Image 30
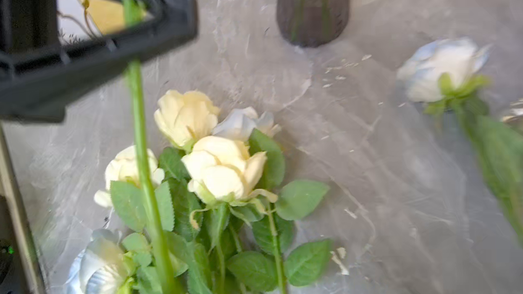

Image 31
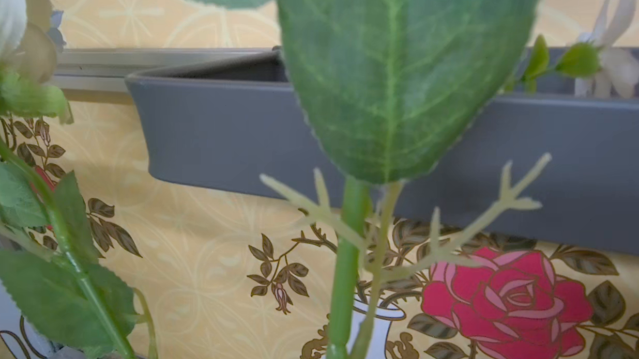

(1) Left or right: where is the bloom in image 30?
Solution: right
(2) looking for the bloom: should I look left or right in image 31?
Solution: right
